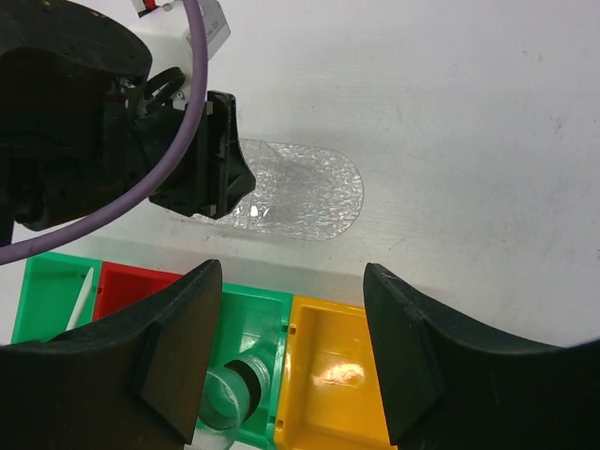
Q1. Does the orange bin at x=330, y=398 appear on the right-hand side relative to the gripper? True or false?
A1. True.

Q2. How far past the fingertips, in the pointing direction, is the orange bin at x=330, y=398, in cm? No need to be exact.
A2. 4

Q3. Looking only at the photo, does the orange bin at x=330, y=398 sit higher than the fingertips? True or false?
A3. False.

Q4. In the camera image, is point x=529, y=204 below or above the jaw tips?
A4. Above.

